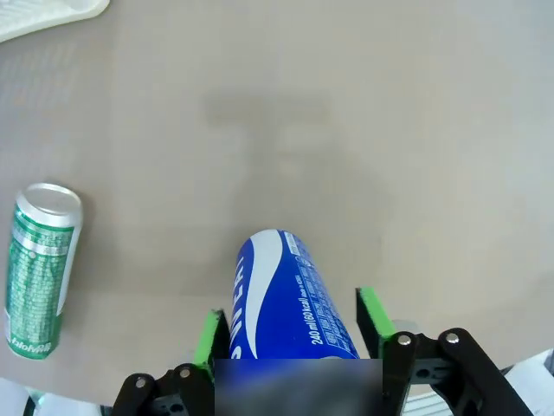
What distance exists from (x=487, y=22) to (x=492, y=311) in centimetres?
29.1

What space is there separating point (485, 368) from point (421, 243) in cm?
18.3

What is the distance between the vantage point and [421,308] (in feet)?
0.878

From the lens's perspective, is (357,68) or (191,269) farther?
(191,269)

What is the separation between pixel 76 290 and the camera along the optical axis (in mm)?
226

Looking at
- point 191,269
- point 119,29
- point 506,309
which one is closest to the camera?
point 119,29

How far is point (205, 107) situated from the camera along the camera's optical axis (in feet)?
0.650

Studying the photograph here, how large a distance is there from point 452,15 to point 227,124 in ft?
0.642

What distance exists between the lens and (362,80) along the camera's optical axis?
0.643 ft

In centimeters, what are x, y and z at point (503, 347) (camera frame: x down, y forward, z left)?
(15.8, 30.8, -28.2)

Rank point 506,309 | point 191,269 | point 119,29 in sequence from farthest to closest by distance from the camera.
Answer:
point 506,309 → point 191,269 → point 119,29

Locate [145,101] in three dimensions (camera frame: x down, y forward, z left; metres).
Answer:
(-0.085, 0.192, 0.095)

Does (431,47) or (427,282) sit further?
(427,282)

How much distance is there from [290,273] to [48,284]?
0.549ft

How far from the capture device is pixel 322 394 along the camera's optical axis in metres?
0.080

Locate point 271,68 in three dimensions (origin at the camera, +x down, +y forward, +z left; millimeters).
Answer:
(-104, 191, 8)

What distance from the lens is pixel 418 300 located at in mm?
264

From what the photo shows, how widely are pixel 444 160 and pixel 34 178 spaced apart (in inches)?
13.02

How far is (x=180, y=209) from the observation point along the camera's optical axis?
0.714ft

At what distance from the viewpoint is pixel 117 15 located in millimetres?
162

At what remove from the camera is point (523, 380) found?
1.520 feet

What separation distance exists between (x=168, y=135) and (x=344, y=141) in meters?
0.124
